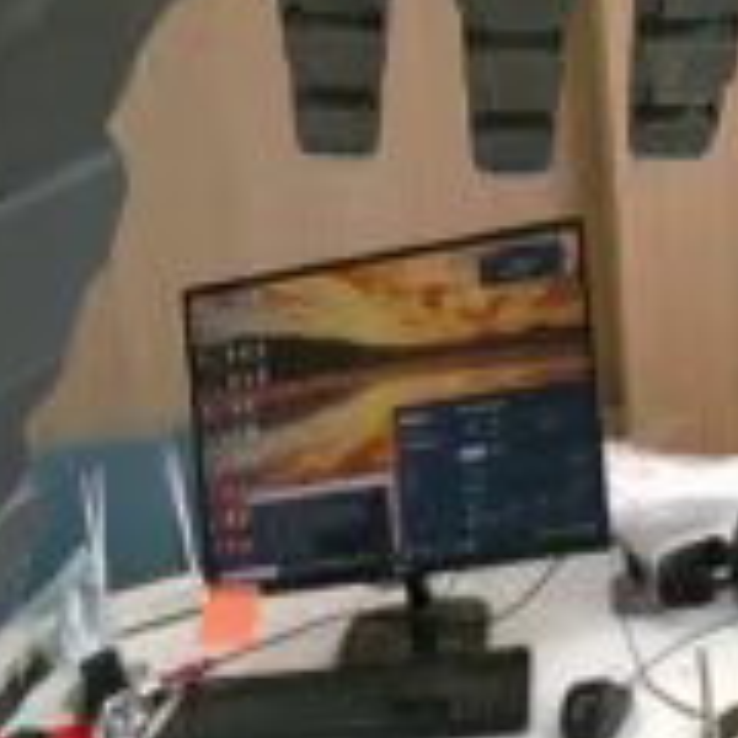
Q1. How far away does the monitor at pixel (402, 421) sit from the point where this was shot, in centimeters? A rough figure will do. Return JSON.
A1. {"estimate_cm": 108}

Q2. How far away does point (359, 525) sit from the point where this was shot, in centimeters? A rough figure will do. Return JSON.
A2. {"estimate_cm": 109}

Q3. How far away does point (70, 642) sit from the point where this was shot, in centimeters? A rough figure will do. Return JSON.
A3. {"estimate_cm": 117}

